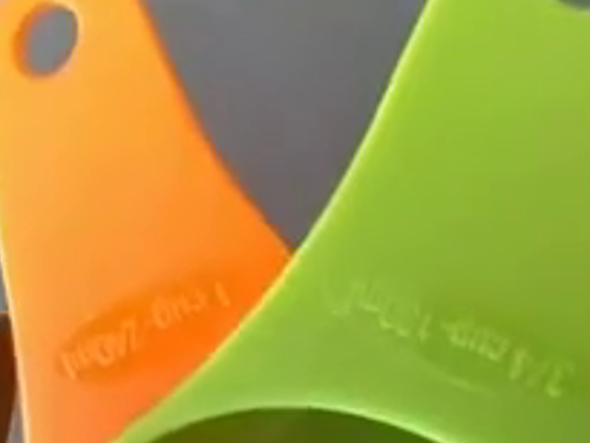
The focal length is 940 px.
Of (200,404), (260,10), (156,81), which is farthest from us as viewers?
(260,10)

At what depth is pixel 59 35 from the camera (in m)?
0.127

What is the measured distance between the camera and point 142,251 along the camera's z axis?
11.3 cm

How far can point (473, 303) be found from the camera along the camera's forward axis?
98mm

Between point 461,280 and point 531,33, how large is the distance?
2.9 cm

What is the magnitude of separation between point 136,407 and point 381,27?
7.5 centimetres

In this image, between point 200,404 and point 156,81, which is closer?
point 200,404

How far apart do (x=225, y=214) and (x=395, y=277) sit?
0.024 metres

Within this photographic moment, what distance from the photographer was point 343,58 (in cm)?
15.4

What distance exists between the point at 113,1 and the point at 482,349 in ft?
0.215

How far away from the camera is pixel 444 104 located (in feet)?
0.341

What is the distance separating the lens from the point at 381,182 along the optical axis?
0.103 m

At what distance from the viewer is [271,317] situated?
0.325 feet

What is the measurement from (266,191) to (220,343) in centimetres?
5.5

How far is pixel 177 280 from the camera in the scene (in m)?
0.111

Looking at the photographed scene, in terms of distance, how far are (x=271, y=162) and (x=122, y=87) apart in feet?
0.146

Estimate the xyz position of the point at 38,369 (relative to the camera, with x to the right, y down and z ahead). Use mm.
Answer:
(-31, 18, 113)

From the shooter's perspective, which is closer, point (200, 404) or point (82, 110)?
point (200, 404)

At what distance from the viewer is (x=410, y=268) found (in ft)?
0.327

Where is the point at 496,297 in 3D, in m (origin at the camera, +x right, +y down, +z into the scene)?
(0.020, 0.008, 0.098)

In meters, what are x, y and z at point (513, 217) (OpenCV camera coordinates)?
(0.023, -0.001, 0.100)

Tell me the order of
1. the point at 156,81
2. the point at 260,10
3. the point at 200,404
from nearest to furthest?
1. the point at 200,404
2. the point at 156,81
3. the point at 260,10
